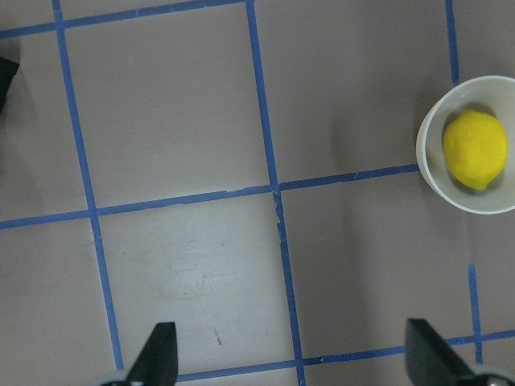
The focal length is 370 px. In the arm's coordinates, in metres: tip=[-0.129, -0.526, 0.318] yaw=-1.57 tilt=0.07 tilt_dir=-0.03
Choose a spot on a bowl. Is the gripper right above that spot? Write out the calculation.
Bowl: at (487, 94)
Where the gripper would land: (271, 227)
Offset right in the image ≈ 0.252 m
Offset up in the image ≈ 0.154 m
Image right, in the arm's axes = (cos(yaw), sin(yaw)) = (cos(-1.57), sin(-1.57)) = (0.001, -1.000)
Image up, in the arm's axes = (-sin(yaw), cos(yaw)) = (1.000, 0.001)
Move = offset right * image right + offset up * image up = 0.252 * (0.001, -1.000) + 0.154 * (1.000, 0.001) = (0.154, -0.252) m
New position = tip + move = (-0.129, -0.526) + (0.154, -0.252) = (0.025, -0.778) m
Length of the move = sqrt(0.154^2 + (-0.252)^2) = 0.295 m
Lined up (within 0.02 m)? 0.295 >= 0.02, so no
